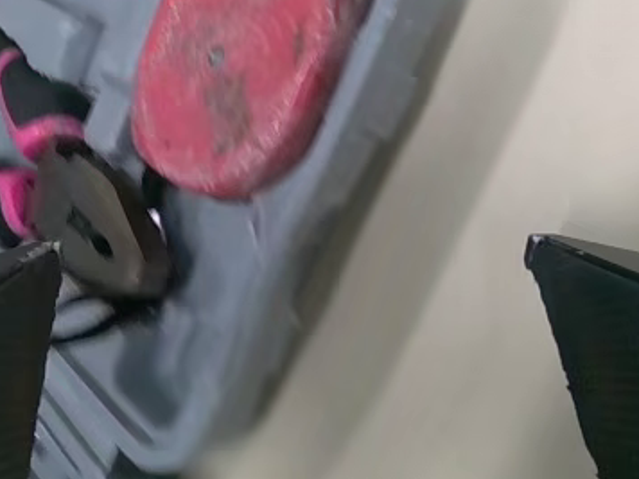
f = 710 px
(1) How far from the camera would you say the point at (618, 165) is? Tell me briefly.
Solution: 117 mm from the camera.
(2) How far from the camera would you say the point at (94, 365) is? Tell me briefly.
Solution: 165 mm from the camera.
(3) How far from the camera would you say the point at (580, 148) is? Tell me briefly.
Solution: 121 mm from the camera.
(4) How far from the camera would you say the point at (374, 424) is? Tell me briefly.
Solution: 138 mm from the camera.
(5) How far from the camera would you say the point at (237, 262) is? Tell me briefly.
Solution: 158 mm from the camera.
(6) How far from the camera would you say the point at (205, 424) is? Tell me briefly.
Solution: 139 mm from the camera.
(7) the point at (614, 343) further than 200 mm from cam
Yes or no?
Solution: no
